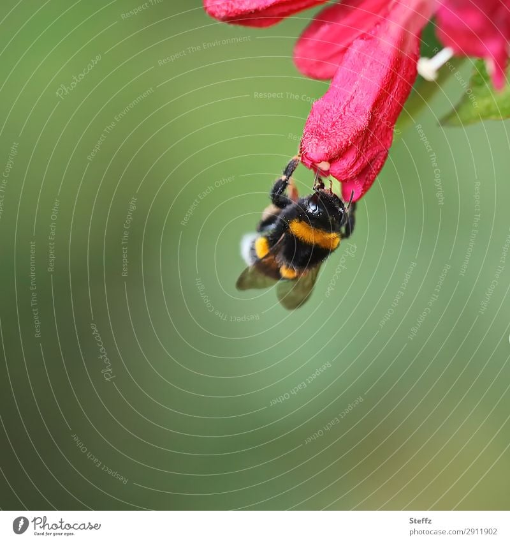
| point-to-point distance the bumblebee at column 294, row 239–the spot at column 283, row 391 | 1.5 inches. |
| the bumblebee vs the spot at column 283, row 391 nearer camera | The bumblebee. |
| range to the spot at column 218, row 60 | 4.8 inches. |
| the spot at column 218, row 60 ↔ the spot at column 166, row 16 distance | 0.3 inches. |
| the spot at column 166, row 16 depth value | 4.7 inches. |
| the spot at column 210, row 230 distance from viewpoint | 4.9 inches. |
